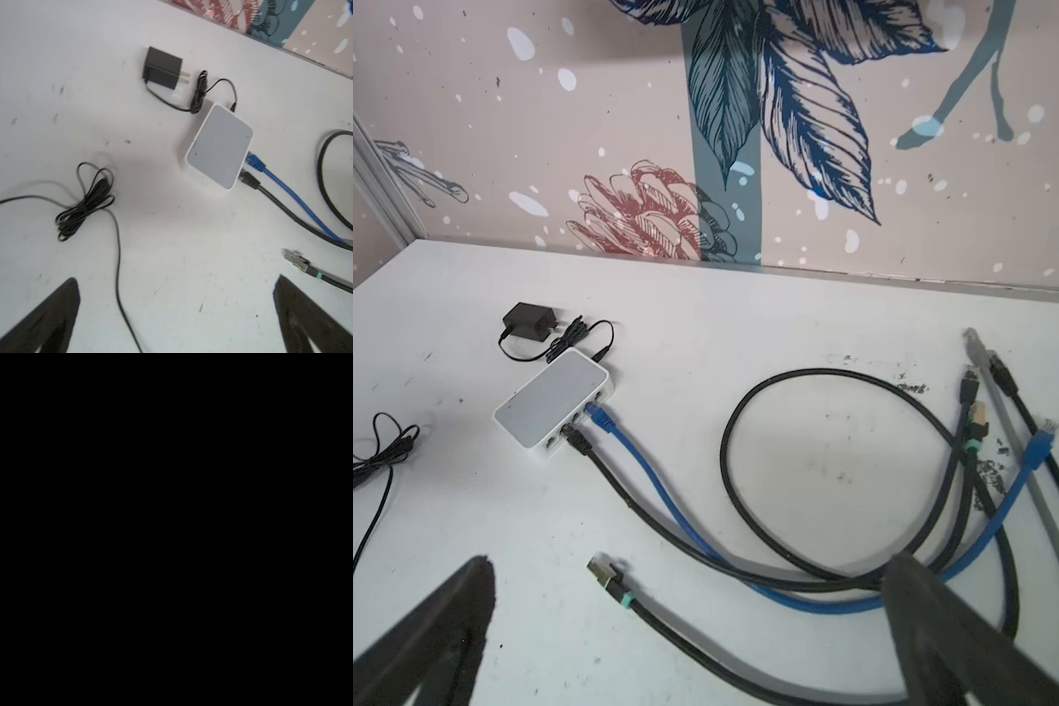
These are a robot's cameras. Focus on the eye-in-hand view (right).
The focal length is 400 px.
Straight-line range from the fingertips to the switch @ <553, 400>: 32.4 centimeters.
